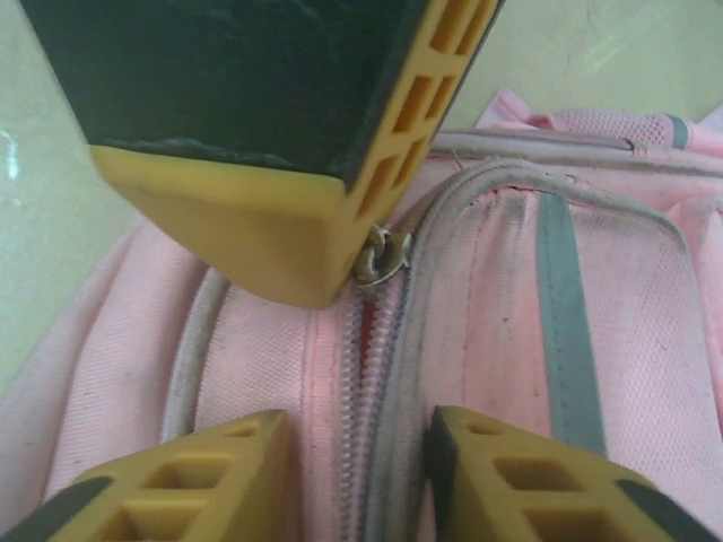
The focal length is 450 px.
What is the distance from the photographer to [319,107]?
0.142 ft

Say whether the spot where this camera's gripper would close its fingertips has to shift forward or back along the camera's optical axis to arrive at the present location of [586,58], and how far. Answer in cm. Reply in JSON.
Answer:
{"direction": "forward", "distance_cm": 24.4}

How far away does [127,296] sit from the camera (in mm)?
113

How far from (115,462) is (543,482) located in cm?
6.7

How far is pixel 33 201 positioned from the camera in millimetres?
170

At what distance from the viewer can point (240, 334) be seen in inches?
3.89

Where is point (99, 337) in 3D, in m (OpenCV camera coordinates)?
(-0.065, 0.017, 0.110)

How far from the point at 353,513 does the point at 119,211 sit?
6.06 inches

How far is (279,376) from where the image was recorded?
0.303 ft

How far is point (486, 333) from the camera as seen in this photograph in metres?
0.102

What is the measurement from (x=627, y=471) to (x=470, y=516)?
0.081 feet

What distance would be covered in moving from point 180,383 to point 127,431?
0.73 inches

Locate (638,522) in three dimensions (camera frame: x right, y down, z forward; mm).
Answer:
(34, 31, 54)

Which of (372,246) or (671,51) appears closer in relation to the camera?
(372,246)

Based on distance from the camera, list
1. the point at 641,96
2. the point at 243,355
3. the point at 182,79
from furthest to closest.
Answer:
the point at 641,96 > the point at 243,355 > the point at 182,79

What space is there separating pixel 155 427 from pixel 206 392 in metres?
0.019

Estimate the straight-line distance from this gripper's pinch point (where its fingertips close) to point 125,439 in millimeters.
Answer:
55

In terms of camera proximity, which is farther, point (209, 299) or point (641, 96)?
point (641, 96)

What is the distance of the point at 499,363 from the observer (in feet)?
0.331

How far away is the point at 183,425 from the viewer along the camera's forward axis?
0.315 feet

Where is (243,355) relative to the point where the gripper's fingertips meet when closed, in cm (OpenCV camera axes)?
(-2.6, -1.5, 0.3)

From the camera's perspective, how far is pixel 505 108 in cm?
28.6

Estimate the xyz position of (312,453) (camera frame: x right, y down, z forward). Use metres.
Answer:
(-0.009, 0.037, 0.089)

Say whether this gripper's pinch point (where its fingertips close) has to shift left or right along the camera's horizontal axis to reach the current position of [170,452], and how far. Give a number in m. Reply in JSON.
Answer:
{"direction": "left", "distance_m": 0.031}

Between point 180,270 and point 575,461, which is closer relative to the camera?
point 575,461

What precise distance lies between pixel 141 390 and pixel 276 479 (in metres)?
0.045

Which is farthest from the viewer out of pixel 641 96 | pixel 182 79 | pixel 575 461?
pixel 641 96
